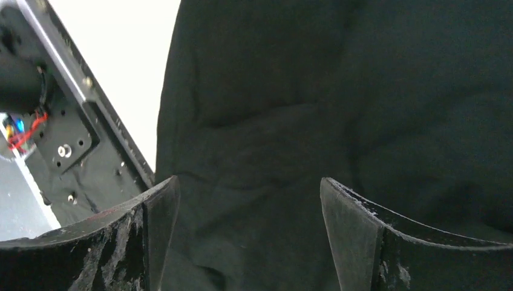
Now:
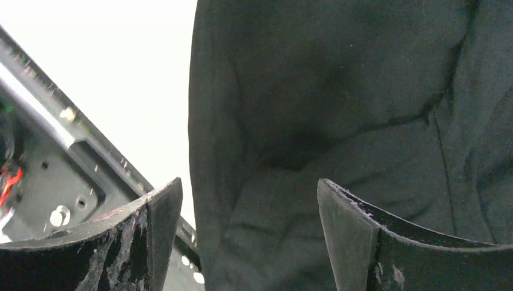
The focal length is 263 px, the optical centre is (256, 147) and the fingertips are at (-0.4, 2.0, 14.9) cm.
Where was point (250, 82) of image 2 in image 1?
[205, 66]
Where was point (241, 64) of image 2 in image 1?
[199, 53]
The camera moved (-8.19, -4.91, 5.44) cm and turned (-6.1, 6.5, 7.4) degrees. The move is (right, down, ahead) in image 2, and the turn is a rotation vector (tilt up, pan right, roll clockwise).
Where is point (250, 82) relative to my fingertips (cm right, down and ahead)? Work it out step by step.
In image 1: (205, 66)
Lens distortion: small
Corrected for the turn = (205, 66) rotated by (6.1, -6.5, -7.4) degrees = (158, 41)
Shift in x = 158 - 250 = -92 px
Pixels from centre = 158 - 256 = -98 px
Depth = (focal length * move right - pixels from centre * move ahead) / shift = (263 * (-8.19) - (-98) * 5.44) / (-92) = (-2153.97 - (-533.12)) / (-92) = -1620.85 / (-92) = 17.6 cm
Right of the camera = (x - centre x) * depth / focal length = (250 - 256) * 17.6 / 263 = -0.4 cm
Down from the camera = (y - centre y) * depth / focal length = (82 - 147) * 17.6 / 263 = -4.3 cm
Offset = (right, down, depth) - fingertips = (-0.4, -4.3, 17.6) - (-0.4, 2.0, 14.9) = (0.0, -6.3, 2.7) cm
Would the fingertips close on that exact spot? no
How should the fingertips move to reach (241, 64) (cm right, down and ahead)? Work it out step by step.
In image 1: (199, 53)
Lens distortion: small
Corrected for the turn = (199, 53) rotated by (6.1, -6.5, -7.4) degrees = (149, 27)
Shift in x = 149 - 241 = -92 px
Pixels from centre = 149 - 256 = -107 px
Depth = (focal length * move right - pixels from centre * move ahead) / shift = (263 * (-8.19) - (-107) * 5.44) / (-92) = (-2153.97 - (-582.08)) / (-92) = -1571.89 / (-92) = 17.1 cm
Right of the camera = (x - centre x) * depth / focal length = (241 - 256) * 17.1 / 263 = -1.0 cm
Down from the camera = (y - centre y) * depth / focal length = (64 - 147) * 17.1 / 263 = -5.4 cm
Offset = (right, down, depth) - fingertips = (-1.0, -5.4, 17.1) - (-0.4, 2.0, 14.9) = (-0.6, -7.4, 2.2) cm
Would the fingertips close on that exact spot? no
